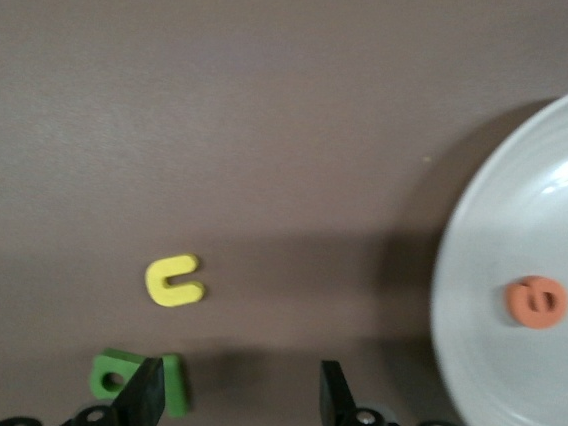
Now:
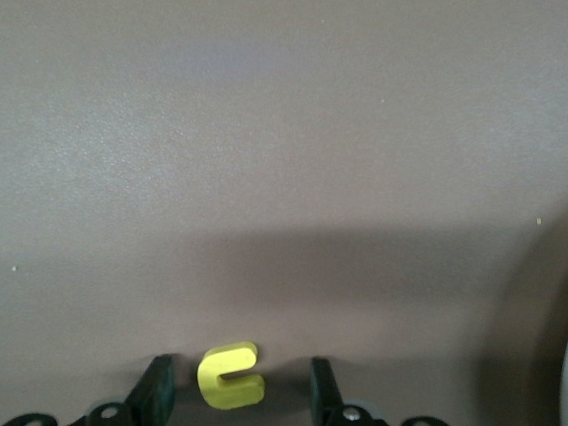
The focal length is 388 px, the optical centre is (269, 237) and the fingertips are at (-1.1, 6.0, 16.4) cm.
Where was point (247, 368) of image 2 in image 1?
[187, 273]
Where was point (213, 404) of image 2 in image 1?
[159, 301]
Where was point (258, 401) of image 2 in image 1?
[197, 300]
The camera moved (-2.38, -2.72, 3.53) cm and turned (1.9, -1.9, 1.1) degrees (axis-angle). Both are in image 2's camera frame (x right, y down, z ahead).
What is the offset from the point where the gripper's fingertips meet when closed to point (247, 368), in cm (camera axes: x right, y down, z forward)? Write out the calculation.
Same point in image 1: (187, 273)
Lens distortion: small
Corrected for the turn = (187, 273) rotated by (-1.9, 1.9, -1.1) degrees = (201, 287)
Disparity in y = 287 - 368 = -81 px
Pixels from centre = 287 - 237 = 50 px
Depth = (focal length * move down - pixels from centre * move ahead) / disparity = (388 * (-2.72) - 50 * 3.53) / (-81) = (-1055.36 - 176.5) / (-81) = -1231.86 / (-81) = 15.2 cm
Right of the camera = (x - centre x) * depth / focal length = (247 - 269) * 15.2 / 388 = -0.9 cm
Down from the camera = (y - centre y) * depth / focal length = (368 - 237) * 15.2 / 388 = 5.1 cm
From the fingertips = (right, down, depth) - fingertips = (-0.9, 5.1, 15.2) - (-1.1, 6.0, 16.4) = (0.2, -0.9, -1.2) cm
Would the fingertips close on that exact spot? yes
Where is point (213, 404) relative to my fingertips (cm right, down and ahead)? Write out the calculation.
Same point in image 1: (159, 301)
Lens distortion: small
Corrected for the turn = (159, 301) rotated by (-1.9, 1.9, -1.1) degrees = (174, 316)
Disparity in y = 316 - 404 = -88 px
Pixels from centre = 316 - 237 = 79 px
Depth = (focal length * move down - pixels from centre * move ahead) / disparity = (388 * (-2.72) - 79 * 3.53) / (-88) = (-1055.36 - 278.87) / (-88) = -1334.23 / (-88) = 15.2 cm
Right of the camera = (x - centre x) * depth / focal length = (213 - 269) * 15.2 / 388 = -2.2 cm
Down from the camera = (y - centre y) * depth / focal length = (404 - 237) * 15.2 / 388 = 6.5 cm
From the fingertips = (right, down, depth) - fingertips = (-2.2, 6.5, 15.2) - (-1.1, 6.0, 16.4) = (-1.1, 0.5, -1.2) cm
Would the fingertips close on that exact spot? yes
